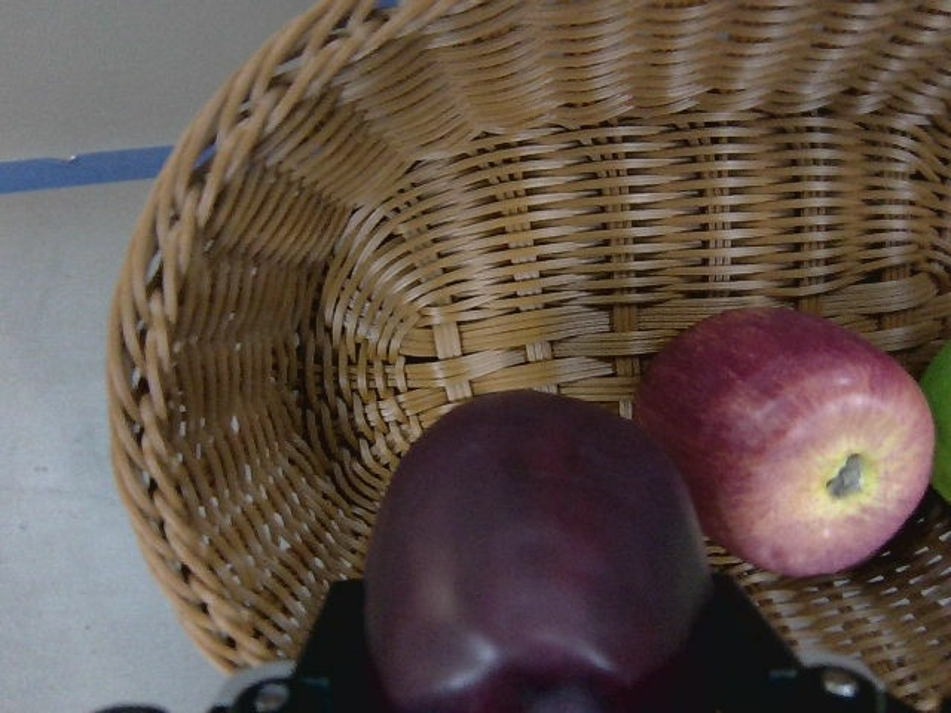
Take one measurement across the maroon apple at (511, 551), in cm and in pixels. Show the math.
Physical size ≈ 6.1 cm
Edges: (369, 551), (705, 551)
Size in pixels = 705 − 369 = 336 px
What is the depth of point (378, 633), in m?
0.117
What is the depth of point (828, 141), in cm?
24.1
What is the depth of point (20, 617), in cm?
26.4
